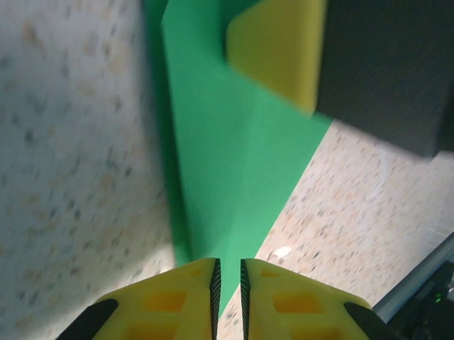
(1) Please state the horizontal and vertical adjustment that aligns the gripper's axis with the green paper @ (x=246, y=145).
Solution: right 0.6 cm and up 2.9 cm
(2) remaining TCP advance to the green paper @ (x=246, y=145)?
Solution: roughly 4.0 cm
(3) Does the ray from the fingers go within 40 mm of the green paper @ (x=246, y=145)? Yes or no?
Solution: yes
